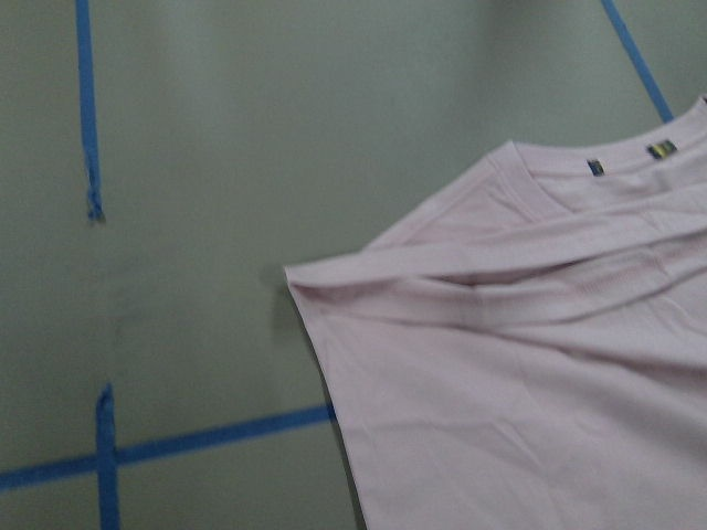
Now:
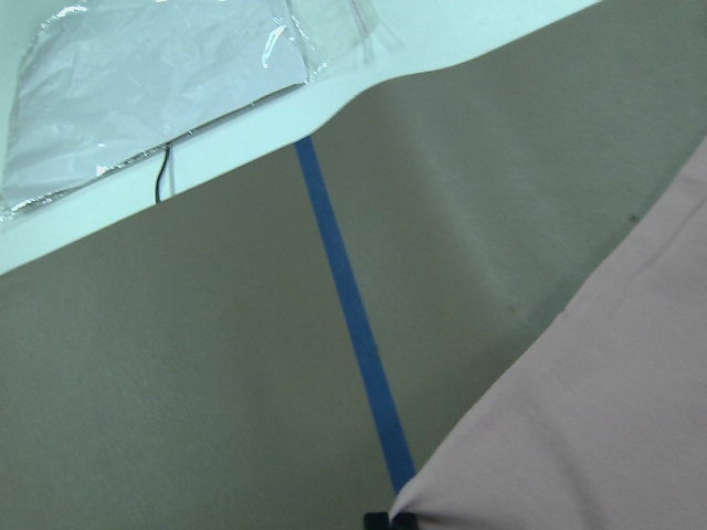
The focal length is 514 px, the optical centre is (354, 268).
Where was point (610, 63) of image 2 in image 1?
out of view
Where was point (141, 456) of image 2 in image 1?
out of view
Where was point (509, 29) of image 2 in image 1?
out of view
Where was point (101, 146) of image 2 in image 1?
out of view
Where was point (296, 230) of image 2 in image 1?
out of view
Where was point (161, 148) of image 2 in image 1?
out of view
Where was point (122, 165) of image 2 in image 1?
out of view
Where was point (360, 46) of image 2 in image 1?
out of view
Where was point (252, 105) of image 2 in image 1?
out of view
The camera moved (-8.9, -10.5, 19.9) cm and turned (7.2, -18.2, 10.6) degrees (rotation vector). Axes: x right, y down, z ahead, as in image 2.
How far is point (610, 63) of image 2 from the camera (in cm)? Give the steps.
In image 1: out of view, so can't triangulate
Estimated depth: about 24.3 cm
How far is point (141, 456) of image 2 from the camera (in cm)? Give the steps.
In image 1: out of view, so can't triangulate
Estimated depth: about 23.1 cm
